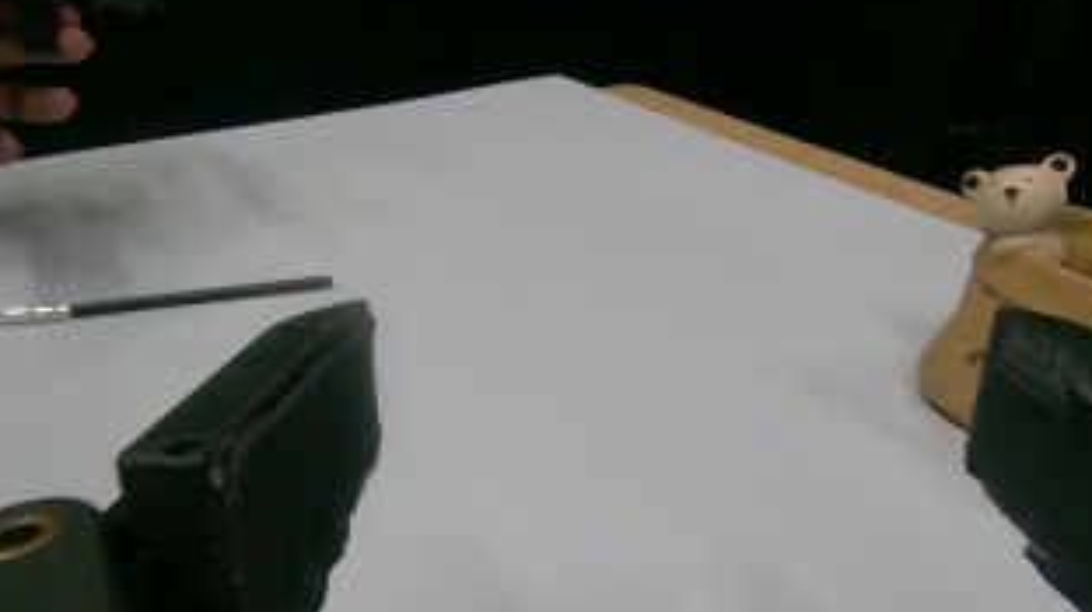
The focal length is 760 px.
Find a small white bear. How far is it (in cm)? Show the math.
Pixel: (1016, 194)
Edges: (1009, 254), (1021, 164)
Span in pixels = sqrt((1021 - 1009)**2 + (254 - 164)**2) = 91 px
Physical span ~ 3.1 cm
Distance = focal length * physical span / span in pixels = 760 * 3.1 / 91 = 25.9 cm
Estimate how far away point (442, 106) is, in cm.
63.7
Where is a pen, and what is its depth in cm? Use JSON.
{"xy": [12, 316], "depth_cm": 34.5}
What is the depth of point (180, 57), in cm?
101.9
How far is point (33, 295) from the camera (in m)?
0.364
